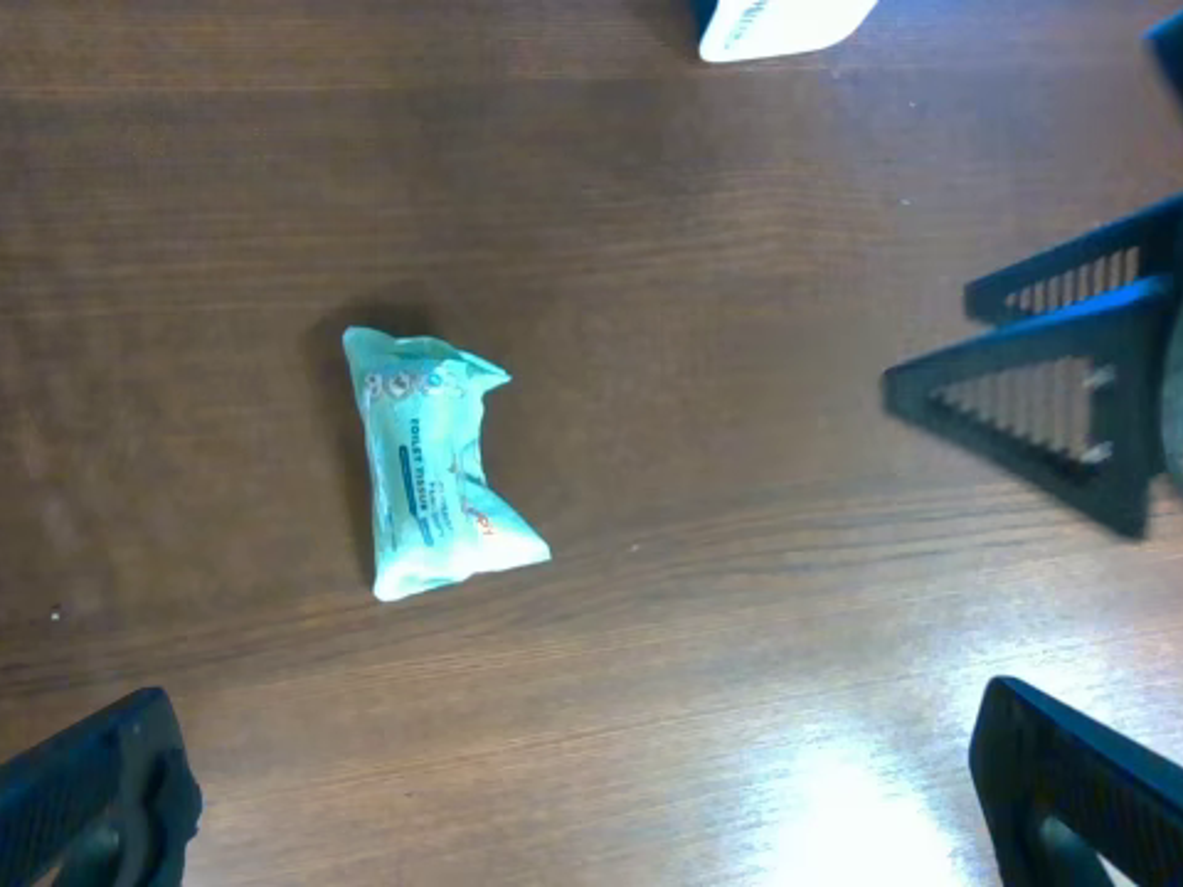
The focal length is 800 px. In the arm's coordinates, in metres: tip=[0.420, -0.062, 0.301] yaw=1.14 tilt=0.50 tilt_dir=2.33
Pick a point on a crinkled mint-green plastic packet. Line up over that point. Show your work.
Crinkled mint-green plastic packet: pixel (452, 533)
Spot straight below the gripper: (462, 522)
Error right in the picture ≈ -0.004 m
Error up in the picture ≈ -0.005 m
Picture right, in the arm's axes = (cos(yaw), sin(yaw)) = (cos(1.14), sin(1.14)) = (0.418, 0.909)
Picture up, in the arm's axes = (-sin(yaw), cos(yaw)) = (-0.909, 0.418)
Move = error right * picture right + error up * picture up = -0.004 * (0.418, 0.909) + (-0.005) * (-0.909, 0.418) = (0.003, -0.006) m
Goal = tip + move = (0.420, -0.062) + (0.003, -0.006) = (0.423, -0.068) m
Distance to move = sqrt(0.003^2 + (-0.006)^2) = 0.007 m
Already lined up (within 0.02 m)? 0.007 < 0.02, so yes
